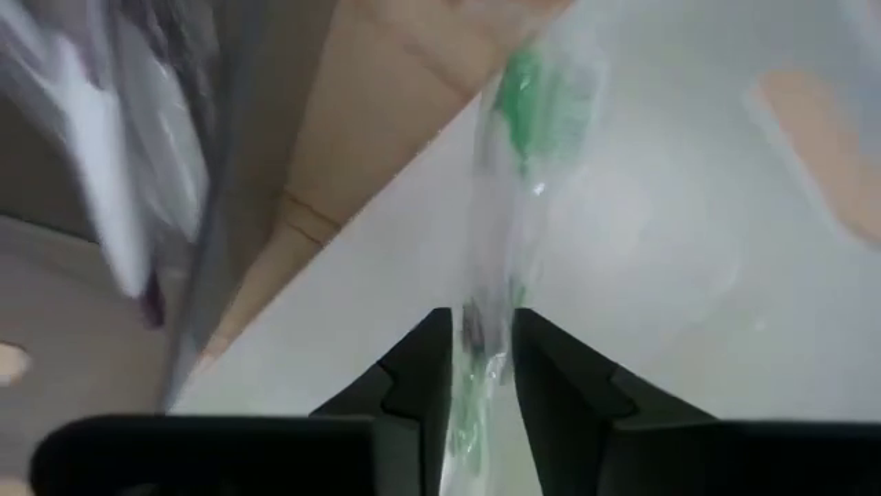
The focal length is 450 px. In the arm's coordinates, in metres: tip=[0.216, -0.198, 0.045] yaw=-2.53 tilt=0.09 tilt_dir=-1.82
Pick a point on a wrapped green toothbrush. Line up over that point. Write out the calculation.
Wrapped green toothbrush: pixel (522, 97)
Where the gripper would land: (459, 253)
Offset right in the image: about 0.020 m
Offset up in the image: about 0.054 m
Image right, in the arm's axes = (cos(yaw), sin(yaw)) = (cos(-2.53), sin(-2.53)) = (-0.819, -0.574)
Image up, in the arm's axes = (-sin(yaw), cos(yaw)) = (0.574, -0.819)
Move = offset right * image right + offset up * image up = 0.020 * (-0.819, -0.574) + 0.054 * (0.574, -0.819) = (0.015, -0.056) m
New position = tip + move = (0.216, -0.198) + (0.015, -0.056) = (0.231, -0.254) m
Length of the move = sqrt(0.015^2 + (-0.056)^2) = 0.058 m
Already lined up (within 0.02 m)? 0.058 >= 0.02, so no
